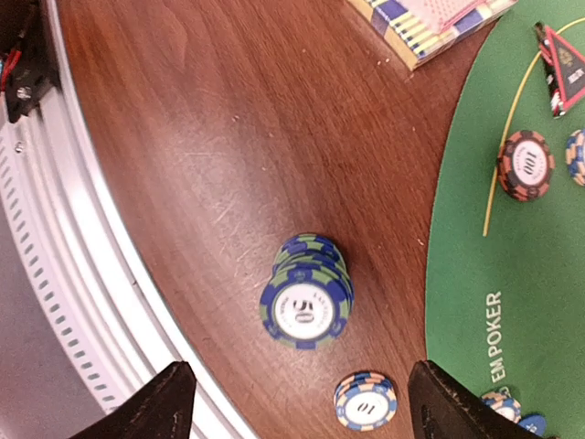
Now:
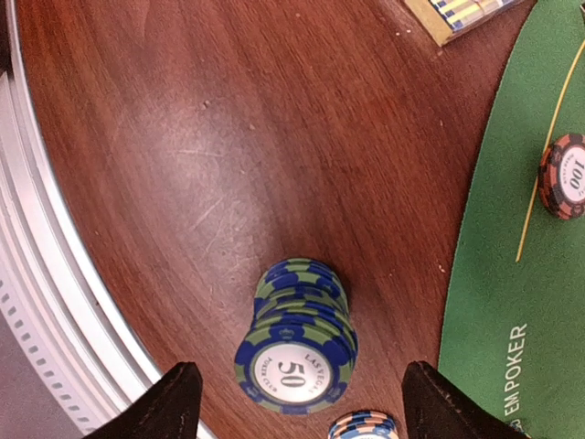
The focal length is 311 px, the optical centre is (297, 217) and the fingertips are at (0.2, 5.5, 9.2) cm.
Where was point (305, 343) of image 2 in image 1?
[313, 282]
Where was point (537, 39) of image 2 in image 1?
[493, 58]
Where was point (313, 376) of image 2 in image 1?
[319, 312]
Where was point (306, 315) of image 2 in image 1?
[314, 264]
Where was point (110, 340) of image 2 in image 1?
[145, 317]
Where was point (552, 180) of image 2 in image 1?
[507, 168]
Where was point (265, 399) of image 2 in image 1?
[283, 336]
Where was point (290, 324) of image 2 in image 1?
[302, 269]
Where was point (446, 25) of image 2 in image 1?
[413, 54]
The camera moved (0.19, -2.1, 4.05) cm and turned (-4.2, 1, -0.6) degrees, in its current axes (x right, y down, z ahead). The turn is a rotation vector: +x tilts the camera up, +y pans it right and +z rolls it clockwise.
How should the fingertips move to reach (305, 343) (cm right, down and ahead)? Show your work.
In image 1: (313, 282)
Lens distortion: small
Without the rotation = (313, 282) rotated by (4.2, -1, 0.6) degrees = (307, 259)
Disparity in y = 259 - 343 = -84 px
Pixels from centre = 259 - 217 = 42 px
Depth = (focal length * move down - pixels from centre * move ahead) / disparity = (311 * (-2.1) - 42 * 4.05) / (-84) = (-653.1 - 170.1) / (-84) = -823.2 / (-84) = 9.8 cm
Right of the camera ~ 0.3 cm
Down from the camera ~ 4.2 cm
From the fingertips = (right, down, depth) - fingertips = (0.3, 4.2, 9.8) - (0.2, 5.5, 9.2) = (0.1, -1.3, 0.6) cm
Between the fingers? maybe
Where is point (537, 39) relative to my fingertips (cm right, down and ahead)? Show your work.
In image 1: (493, 58)
Lens distortion: too large to triangulate
Depth by eye ~ 10.5 cm
Right of the camera ~ 12.1 cm
Down from the camera ~ -8.9 cm
From the fingertips = (right, down, depth) - fingertips = (12.1, -8.9, 10.5) - (0.2, 5.5, 9.2) = (11.9, -14.4, 1.3) cm
Between the fingers? no
